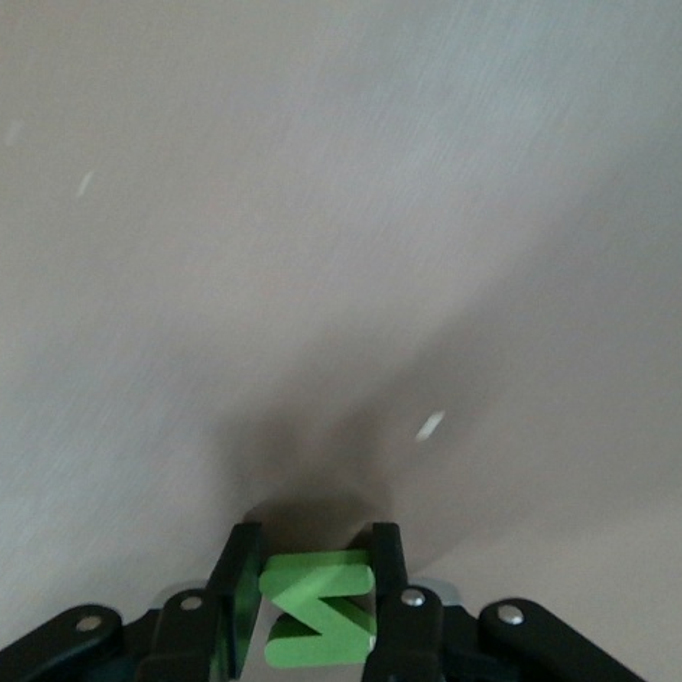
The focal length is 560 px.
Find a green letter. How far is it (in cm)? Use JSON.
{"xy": [315, 610], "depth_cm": 15.2}
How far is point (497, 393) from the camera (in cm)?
15.3
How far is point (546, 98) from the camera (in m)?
0.143
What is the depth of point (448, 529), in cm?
15.9
